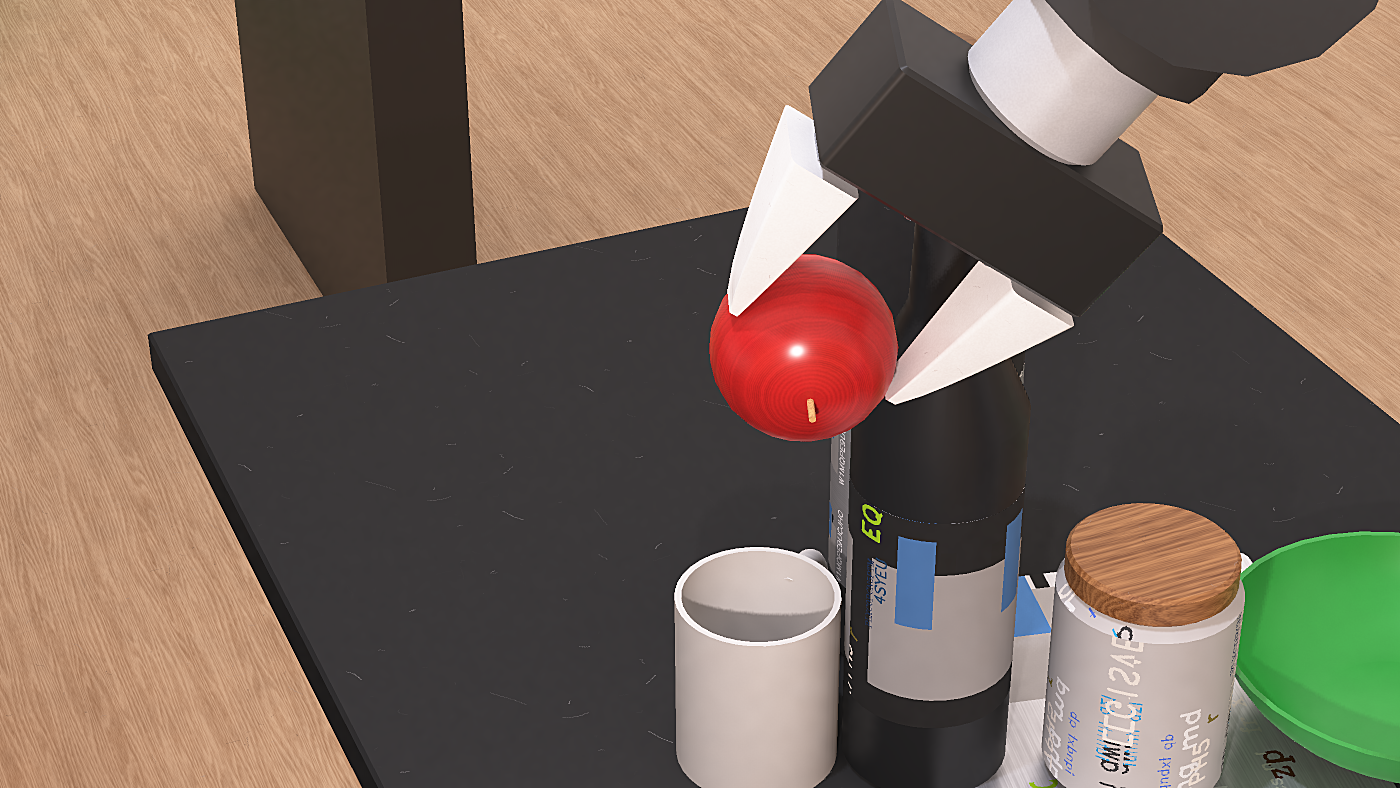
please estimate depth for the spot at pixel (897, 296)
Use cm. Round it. roughly 114cm
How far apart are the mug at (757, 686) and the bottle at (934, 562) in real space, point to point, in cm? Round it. roughly 10cm
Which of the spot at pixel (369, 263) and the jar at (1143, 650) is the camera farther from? the spot at pixel (369, 263)
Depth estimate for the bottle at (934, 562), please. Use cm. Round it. roughly 110cm
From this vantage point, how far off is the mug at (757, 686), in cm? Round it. roughly 114cm
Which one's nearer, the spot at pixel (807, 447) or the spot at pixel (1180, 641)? the spot at pixel (1180, 641)
